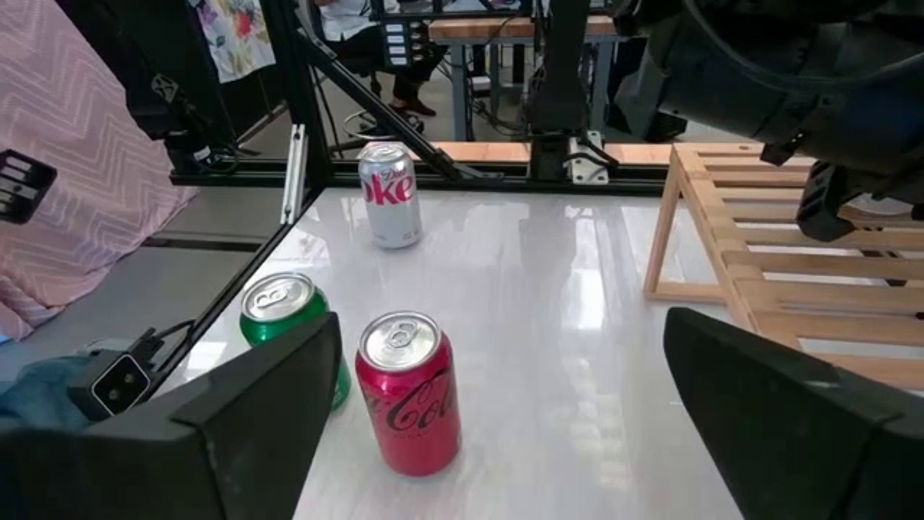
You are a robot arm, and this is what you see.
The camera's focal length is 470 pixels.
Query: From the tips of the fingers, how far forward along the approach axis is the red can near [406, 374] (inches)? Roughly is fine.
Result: Measured along the approach axis, the fingertips are short of the red can near [406, 374] by 6 inches.
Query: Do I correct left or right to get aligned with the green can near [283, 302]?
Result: From the hand's current position, the green can near [283, 302] is to the left.
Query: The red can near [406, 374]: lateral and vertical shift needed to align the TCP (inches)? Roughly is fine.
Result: For the TCP to aim directly at the red can near [406, 374], the required in-plane correction is 2 inches to the left and 4 inches down.
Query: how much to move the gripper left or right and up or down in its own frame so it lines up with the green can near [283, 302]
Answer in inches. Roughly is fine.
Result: Aligning the claw with the green can near [283, 302] in the tool frame takes 6 inches to the left and 4 inches down.
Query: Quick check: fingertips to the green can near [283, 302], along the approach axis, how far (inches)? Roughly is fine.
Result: Measured along the approach axis, the fingertips are short of the green can near [283, 302] by 9 inches.
